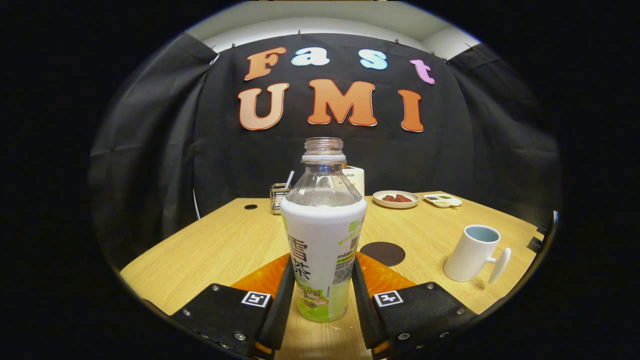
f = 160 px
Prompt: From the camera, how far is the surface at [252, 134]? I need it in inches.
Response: about 29.0 inches

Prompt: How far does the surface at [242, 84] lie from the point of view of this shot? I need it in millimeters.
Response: about 678 millimeters

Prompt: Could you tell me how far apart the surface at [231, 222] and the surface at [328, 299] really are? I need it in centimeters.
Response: about 39.4 centimeters

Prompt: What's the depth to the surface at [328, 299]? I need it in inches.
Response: about 4.3 inches

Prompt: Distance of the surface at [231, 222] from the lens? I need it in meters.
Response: about 0.399 meters

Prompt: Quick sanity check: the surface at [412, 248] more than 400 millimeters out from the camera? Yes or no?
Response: no

